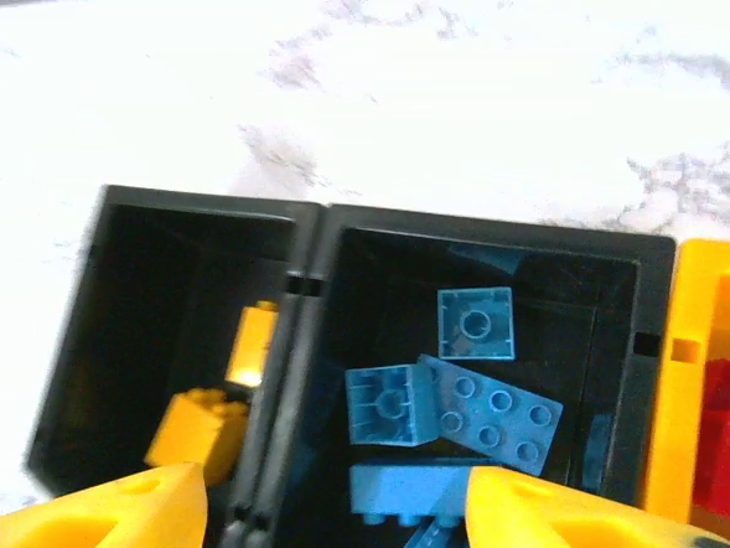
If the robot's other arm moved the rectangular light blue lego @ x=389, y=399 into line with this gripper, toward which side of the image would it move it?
left
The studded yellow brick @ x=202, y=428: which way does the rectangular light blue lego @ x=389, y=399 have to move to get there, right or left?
left
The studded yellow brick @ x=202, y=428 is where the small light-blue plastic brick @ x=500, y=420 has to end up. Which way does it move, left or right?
left
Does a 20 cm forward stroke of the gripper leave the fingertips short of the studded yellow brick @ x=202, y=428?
no
